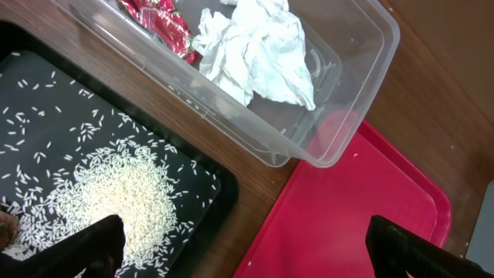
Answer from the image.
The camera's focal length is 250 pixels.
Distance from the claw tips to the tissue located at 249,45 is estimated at 9.7 in.
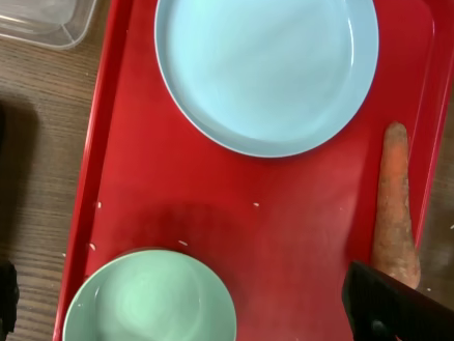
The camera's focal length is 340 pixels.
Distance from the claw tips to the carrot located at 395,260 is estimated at 10.1 in.
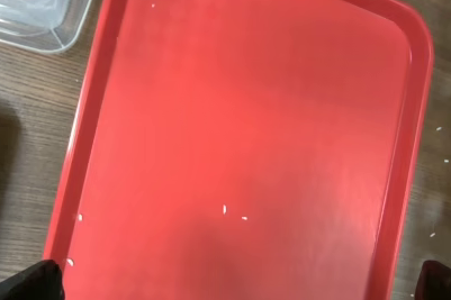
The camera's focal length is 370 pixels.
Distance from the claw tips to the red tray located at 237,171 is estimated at 8.4 in.
